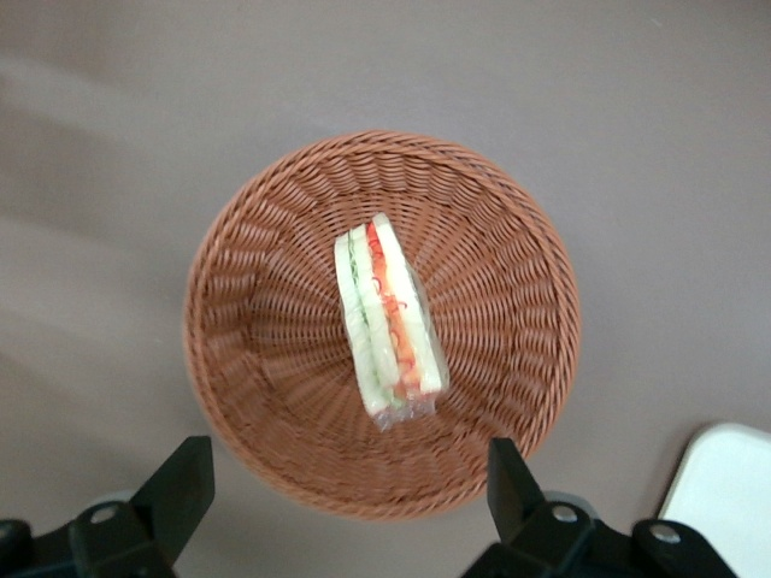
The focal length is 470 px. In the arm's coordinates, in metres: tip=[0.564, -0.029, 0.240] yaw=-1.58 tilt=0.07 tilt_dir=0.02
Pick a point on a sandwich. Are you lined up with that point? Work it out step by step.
Sandwich: at (388, 322)
Spot straight below the gripper: (368, 363)
Offset right in the picture ≈ 0.013 m
Offset up in the picture ≈ 0.023 m
Picture right, in the arm's axes = (cos(yaw), sin(yaw)) = (cos(-1.58), sin(-1.58)) = (-0.009, -1.000)
Picture up, in the arm's axes = (-sin(yaw), cos(yaw)) = (1.000, -0.009)
Move = offset right × picture right + offset up × picture up = 0.013 × (-0.009, -1.000) + 0.023 × (1.000, -0.009) = (0.023, -0.013) m
New position = tip + move = (0.564, -0.029) + (0.023, -0.013) = (0.587, -0.042) m
Length of the move = √(0.023² + (-0.013)²) = 0.026 m
Lined up (within 0.02 m)? 0.026 ≥ 0.02, so no
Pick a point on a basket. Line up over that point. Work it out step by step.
Basket: at (270, 240)
Spot straight below the gripper: (368, 363)
Offset right in the picture ≈ -0.081 m
Offset up in the picture ≈ 0.077 m
Picture right, in the arm's axes = (cos(yaw), sin(yaw)) = (cos(-1.58), sin(-1.58)) = (-0.009, -1.000)
Picture up, in the arm's axes = (-sin(yaw), cos(yaw)) = (1.000, -0.009)
Move = offset right × picture right + offset up × picture up = -0.081 × (-0.009, -1.000) + 0.077 × (1.000, -0.009) = (0.078, 0.080) m
New position = tip + move = (0.564, -0.029) + (0.078, 0.080) = (0.642, 0.051) m
Length of the move = √(0.078² + 0.080²) = 0.112 m
Lined up before moving (within 0.02 m)? 0.112 ≥ 0.02, so no
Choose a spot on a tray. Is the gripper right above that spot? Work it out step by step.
Tray: at (729, 500)
Spot straight below the gripper: (368, 363)
Offset right in the picture ≈ 0.316 m
Offset up in the picture ≈ -0.160 m
Picture right, in the arm's axes = (cos(yaw), sin(yaw)) = (cos(-1.58), sin(-1.58)) = (-0.009, -1.000)
Picture up, in the arm's axes = (-sin(yaw), cos(yaw)) = (1.000, -0.009)
Move = offset right × picture right + offset up × picture up = 0.316 × (-0.009, -1.000) + (-0.160) × (1.000, -0.009) = (-0.163, -0.315) m
New position = tip + move = (0.564, -0.029) + (-0.163, -0.315) = (0.401, -0.344) m
Length of the move = √((-0.163)² + (-0.315)²) = 0.355 m
Lined up (within 0.02 m)? 0.355 ≥ 0.02, so no
